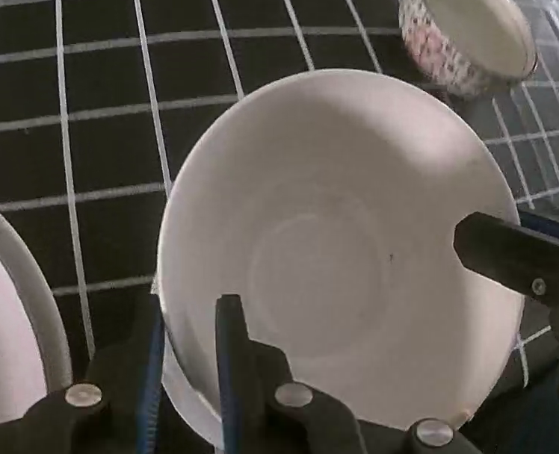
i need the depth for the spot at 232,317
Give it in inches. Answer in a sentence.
The distance between the camera and the spot at 232,317 comes out to 4.3 inches.
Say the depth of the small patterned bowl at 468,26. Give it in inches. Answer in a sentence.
Measured from the camera, the small patterned bowl at 468,26 is 11.4 inches away.
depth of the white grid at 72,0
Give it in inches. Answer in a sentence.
The white grid at 72,0 is at a depth of 9.8 inches.
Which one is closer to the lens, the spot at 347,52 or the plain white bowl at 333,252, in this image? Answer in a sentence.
Of the spot at 347,52 and the plain white bowl at 333,252, nearest the camera position is the plain white bowl at 333,252.
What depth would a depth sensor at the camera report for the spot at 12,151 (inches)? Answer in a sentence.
Looking through the camera, the spot at 12,151 is about 8.5 inches away.
